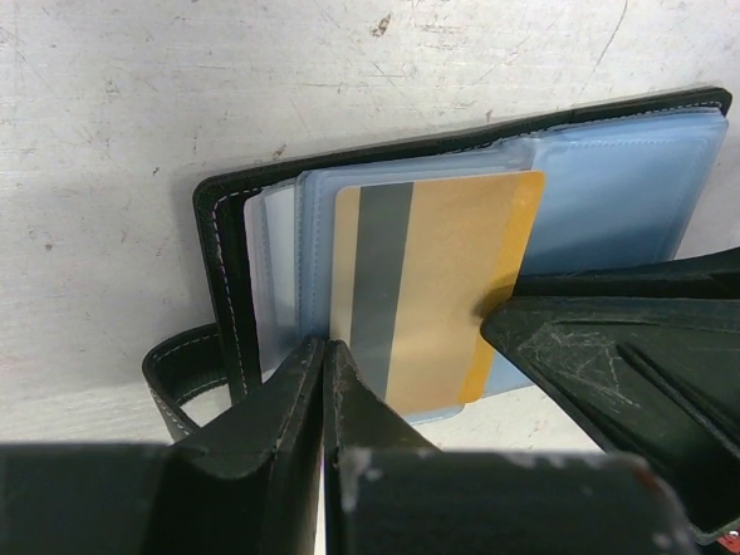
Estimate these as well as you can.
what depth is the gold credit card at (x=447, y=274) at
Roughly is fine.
Estimated at 15 centimetres.
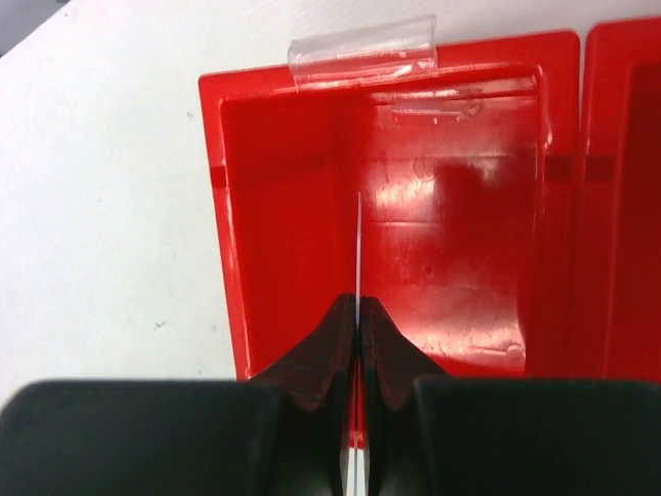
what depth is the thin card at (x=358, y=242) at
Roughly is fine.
Estimated at 22 centimetres.
